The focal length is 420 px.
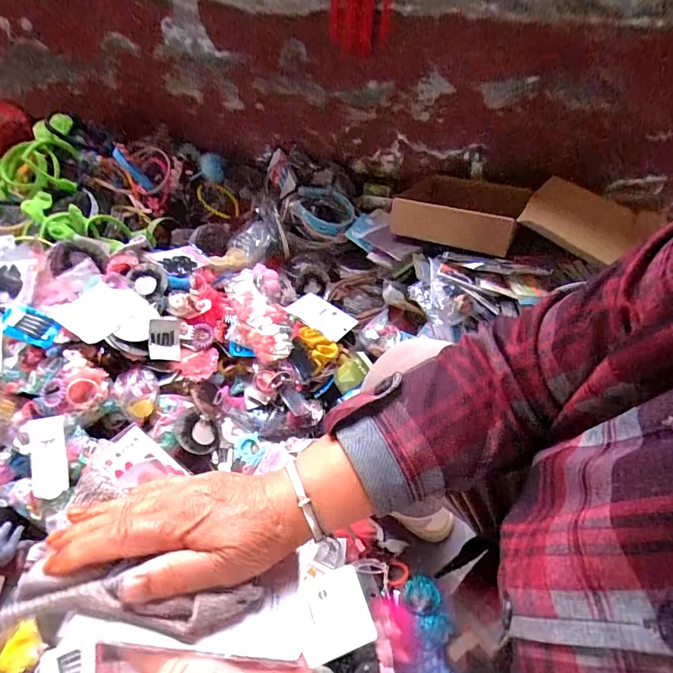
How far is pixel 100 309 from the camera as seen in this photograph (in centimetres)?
84.2

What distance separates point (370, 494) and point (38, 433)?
2.303 ft

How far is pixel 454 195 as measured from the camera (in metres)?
1.279

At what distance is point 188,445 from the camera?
2.657ft

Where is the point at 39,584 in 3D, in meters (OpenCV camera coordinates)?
(-0.164, 0.137, 0.234)

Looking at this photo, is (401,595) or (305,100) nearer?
(401,595)

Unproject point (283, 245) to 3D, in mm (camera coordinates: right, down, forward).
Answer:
(-143, -244, 1137)

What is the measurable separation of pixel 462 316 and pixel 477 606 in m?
0.582

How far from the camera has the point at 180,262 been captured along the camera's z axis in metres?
1.014

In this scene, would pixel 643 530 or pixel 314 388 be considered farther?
pixel 314 388

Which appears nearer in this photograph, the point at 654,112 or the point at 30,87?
the point at 654,112

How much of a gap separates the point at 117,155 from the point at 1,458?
2.503 ft

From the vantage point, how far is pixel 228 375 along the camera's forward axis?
0.956m

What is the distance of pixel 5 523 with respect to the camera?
0.700 metres

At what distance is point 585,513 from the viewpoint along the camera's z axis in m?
0.206

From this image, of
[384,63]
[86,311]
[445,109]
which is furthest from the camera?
[445,109]

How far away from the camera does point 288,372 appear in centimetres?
89.1

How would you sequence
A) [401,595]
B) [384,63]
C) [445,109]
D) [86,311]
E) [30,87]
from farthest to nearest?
[30,87] → [445,109] → [384,63] → [86,311] → [401,595]

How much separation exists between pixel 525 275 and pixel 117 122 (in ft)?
4.707

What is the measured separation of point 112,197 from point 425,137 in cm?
91.8

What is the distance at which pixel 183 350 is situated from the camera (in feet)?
2.893

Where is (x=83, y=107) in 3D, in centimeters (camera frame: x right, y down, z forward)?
(-86.0, -77.9, 144.2)

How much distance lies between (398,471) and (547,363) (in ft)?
0.413
